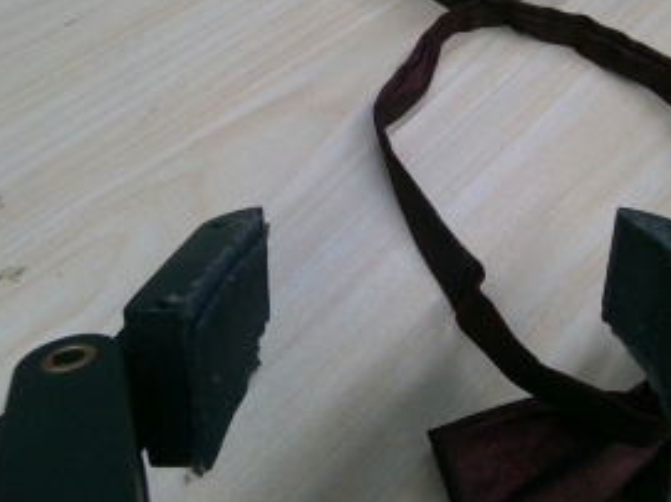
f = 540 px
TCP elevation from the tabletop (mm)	44
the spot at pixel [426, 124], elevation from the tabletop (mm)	0
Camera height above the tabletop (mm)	147
